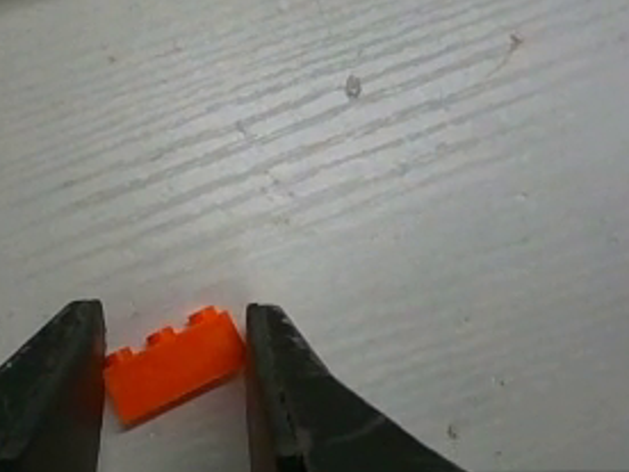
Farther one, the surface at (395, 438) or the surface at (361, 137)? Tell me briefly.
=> That would be the surface at (361, 137).
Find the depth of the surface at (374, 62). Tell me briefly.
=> It's about 168 millimeters away.
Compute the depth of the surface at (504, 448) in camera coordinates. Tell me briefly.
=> The depth is 160 millimeters.
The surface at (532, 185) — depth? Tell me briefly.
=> 168 millimeters, roughly.
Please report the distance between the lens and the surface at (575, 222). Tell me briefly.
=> About 168 millimeters.
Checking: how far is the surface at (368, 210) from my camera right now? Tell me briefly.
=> The surface at (368, 210) sits about 163 millimeters away.
